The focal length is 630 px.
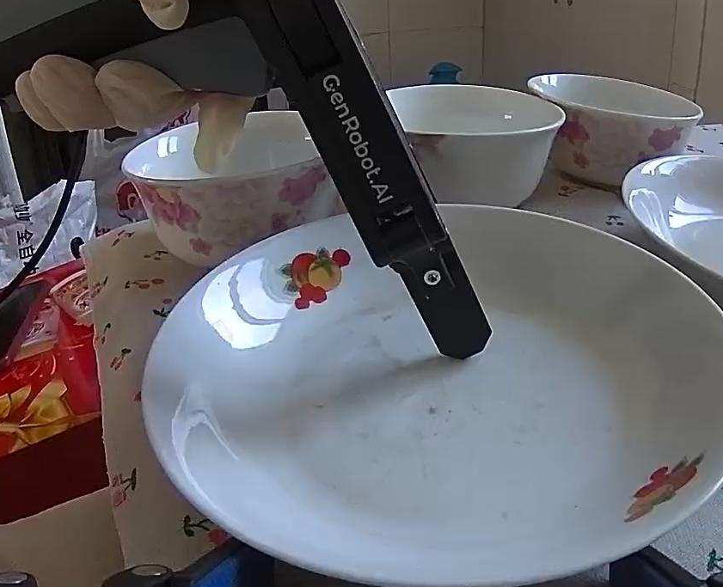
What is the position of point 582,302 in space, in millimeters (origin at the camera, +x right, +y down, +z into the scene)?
(70, 2, 198)

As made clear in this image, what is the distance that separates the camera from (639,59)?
1.35 metres

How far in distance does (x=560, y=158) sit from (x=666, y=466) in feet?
0.84

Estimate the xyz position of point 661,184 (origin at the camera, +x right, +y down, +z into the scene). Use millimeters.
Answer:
(153, -61, 306)

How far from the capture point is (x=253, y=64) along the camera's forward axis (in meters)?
0.19

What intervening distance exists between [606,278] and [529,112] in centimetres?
18.2

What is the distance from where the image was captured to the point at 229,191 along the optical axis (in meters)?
0.25

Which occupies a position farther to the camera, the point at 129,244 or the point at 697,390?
the point at 129,244

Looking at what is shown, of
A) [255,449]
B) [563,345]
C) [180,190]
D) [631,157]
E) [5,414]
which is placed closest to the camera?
[255,449]

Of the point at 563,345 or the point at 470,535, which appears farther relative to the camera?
the point at 563,345

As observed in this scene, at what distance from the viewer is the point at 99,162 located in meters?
1.22

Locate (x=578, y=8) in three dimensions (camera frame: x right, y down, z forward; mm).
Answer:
(531, -763, 1489)

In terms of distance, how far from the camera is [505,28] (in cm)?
179.8

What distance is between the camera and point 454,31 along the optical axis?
1.87m

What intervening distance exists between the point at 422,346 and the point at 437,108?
0.22 m

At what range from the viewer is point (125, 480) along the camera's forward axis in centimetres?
19.1

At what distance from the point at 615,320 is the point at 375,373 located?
0.08 m

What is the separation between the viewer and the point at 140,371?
233 mm

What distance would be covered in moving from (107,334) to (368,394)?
0.465ft

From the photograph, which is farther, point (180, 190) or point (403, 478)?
point (180, 190)

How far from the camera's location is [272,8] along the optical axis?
0.15 metres

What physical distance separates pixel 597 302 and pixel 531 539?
0.09m

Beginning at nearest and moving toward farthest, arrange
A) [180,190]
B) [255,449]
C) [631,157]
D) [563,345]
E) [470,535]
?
[470,535]
[255,449]
[563,345]
[180,190]
[631,157]
